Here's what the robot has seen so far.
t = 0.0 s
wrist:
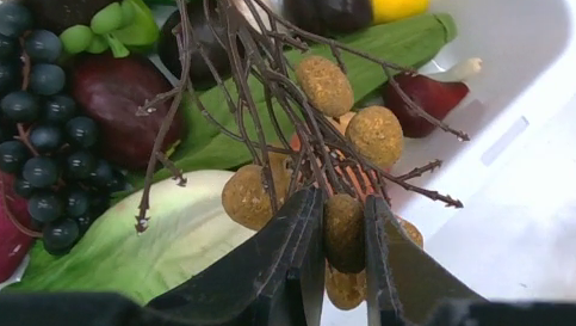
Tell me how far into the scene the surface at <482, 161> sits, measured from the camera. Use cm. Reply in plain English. 27.5 centimetres.
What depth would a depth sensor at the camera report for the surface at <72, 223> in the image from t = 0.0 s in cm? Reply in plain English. It's 32.6 centimetres away.
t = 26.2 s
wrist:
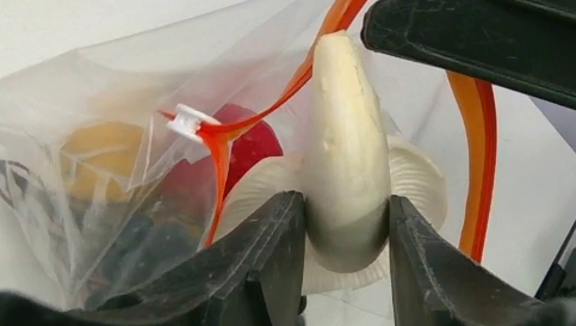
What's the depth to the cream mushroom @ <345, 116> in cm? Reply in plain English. Depth: 13.6 centimetres.
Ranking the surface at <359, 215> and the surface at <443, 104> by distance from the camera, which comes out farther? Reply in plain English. The more distant is the surface at <443, 104>.
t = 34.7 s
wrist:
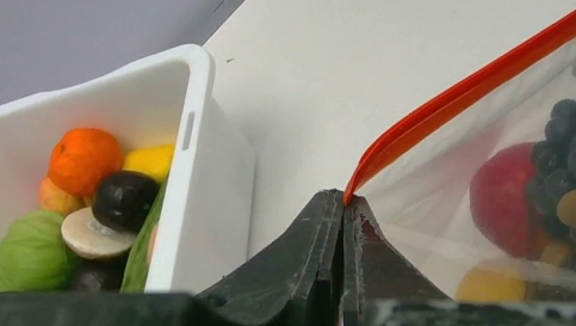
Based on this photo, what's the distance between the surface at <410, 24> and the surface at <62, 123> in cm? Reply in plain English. About 39.8 centimetres, straight-line.
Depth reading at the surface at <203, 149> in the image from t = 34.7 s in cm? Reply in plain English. The surface at <203, 149> in the image from t = 34.7 s sits about 43.0 centimetres away.
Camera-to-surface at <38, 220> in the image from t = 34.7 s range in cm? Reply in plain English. Looks like 55.9 centimetres.
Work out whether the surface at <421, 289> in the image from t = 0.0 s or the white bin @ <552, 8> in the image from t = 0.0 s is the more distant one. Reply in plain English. I'd go with the white bin @ <552, 8> in the image from t = 0.0 s.
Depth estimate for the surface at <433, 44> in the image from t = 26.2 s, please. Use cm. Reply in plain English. Roughly 14.3 centimetres.
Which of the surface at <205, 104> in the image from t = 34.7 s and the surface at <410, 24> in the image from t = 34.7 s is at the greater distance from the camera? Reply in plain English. I'd go with the surface at <410, 24> in the image from t = 34.7 s.
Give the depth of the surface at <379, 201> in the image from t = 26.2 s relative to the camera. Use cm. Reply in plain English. Estimated at 13.7 centimetres.
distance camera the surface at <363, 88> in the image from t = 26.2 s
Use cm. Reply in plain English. Maybe 14.1 centimetres.
